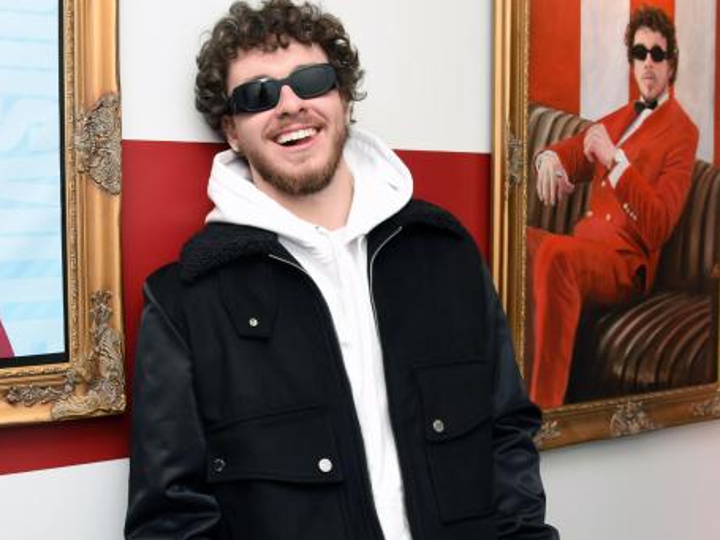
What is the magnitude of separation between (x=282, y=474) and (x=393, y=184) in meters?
0.52

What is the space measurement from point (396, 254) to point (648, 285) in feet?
2.83

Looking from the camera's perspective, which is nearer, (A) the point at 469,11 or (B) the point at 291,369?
(B) the point at 291,369

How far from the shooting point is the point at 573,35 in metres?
2.02

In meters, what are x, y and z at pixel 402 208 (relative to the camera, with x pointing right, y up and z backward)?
(0.07, 0.10, -1.55)

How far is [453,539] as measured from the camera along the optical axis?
1.45 m

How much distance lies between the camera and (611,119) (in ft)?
6.83

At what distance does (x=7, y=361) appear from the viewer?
4.53 feet

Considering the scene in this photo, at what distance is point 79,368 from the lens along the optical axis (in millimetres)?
1435

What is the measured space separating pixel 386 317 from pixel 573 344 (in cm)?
71

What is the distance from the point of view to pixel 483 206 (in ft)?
6.40

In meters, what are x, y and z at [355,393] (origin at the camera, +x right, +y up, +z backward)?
(-0.01, -0.19, -1.45)

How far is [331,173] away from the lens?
4.95 ft

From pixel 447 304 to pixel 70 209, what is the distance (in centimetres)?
62

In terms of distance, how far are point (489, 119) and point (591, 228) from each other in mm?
335

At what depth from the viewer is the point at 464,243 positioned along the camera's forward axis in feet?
5.44

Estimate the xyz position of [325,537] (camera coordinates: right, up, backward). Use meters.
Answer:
(-0.05, -0.38, -1.37)

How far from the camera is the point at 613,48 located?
2089 millimetres

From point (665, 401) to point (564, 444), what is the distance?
332 millimetres

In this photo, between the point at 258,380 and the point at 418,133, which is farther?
the point at 418,133
